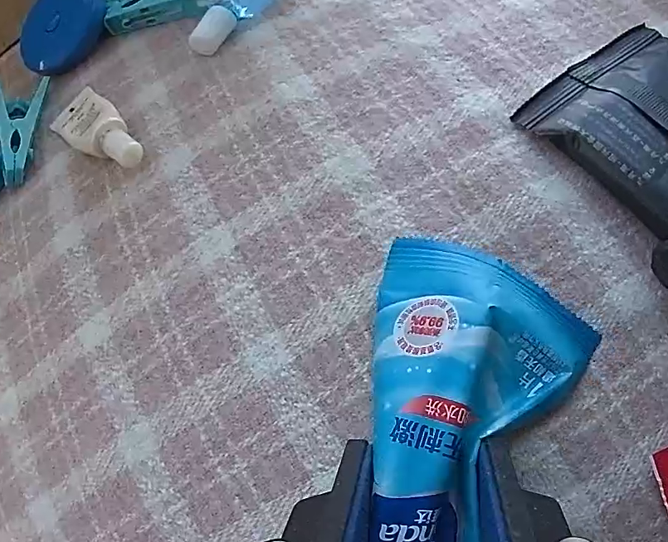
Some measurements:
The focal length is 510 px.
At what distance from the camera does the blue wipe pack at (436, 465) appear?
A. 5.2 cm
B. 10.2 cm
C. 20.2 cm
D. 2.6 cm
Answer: B.
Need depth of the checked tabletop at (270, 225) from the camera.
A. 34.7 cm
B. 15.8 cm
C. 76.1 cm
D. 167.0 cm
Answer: B.
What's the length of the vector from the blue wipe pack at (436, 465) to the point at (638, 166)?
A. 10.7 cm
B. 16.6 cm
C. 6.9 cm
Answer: A.
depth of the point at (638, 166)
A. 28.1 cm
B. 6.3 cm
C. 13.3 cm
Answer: C.
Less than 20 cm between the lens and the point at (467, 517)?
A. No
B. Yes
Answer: B.
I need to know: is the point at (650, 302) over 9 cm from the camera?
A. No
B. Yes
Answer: B.
